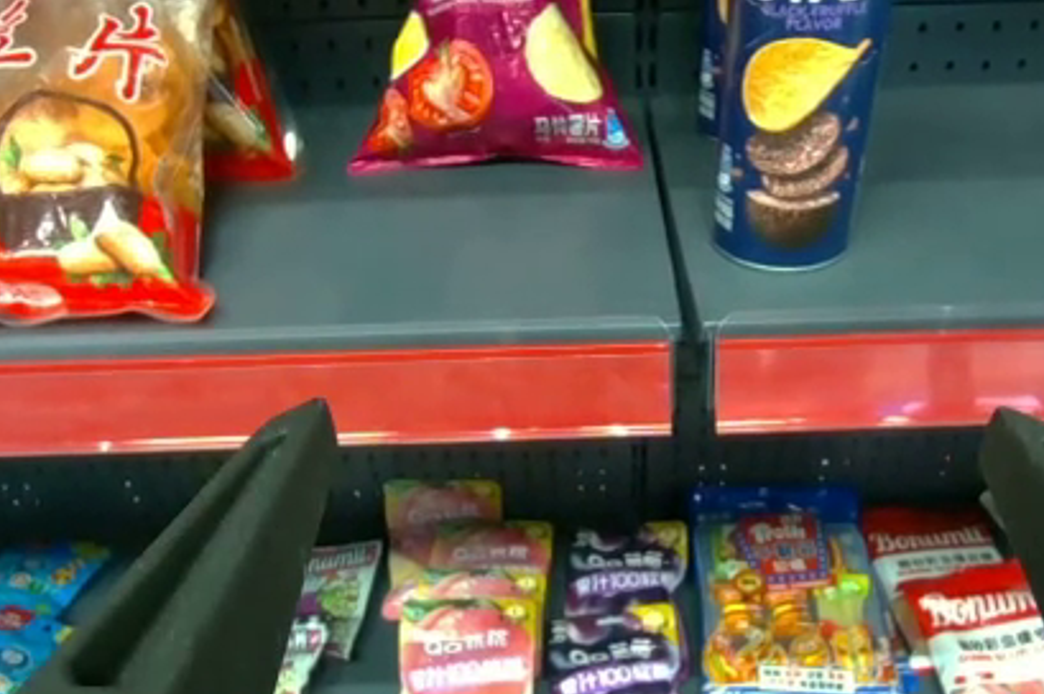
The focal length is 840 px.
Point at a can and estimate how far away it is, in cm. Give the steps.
Position in the image: (802, 39)
Edges: (722, 116), (863, 139)
Apparent size = sqrt((863 - 722)^2 + (139 - 116)^2) = 143 px
True size: about 6.1 cm
Distance = focal length * true size / apparent size = 840 * 6.1 / 143 = 35.8 cm
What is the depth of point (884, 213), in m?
0.438
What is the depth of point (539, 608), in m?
0.713
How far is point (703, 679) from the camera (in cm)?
66.5
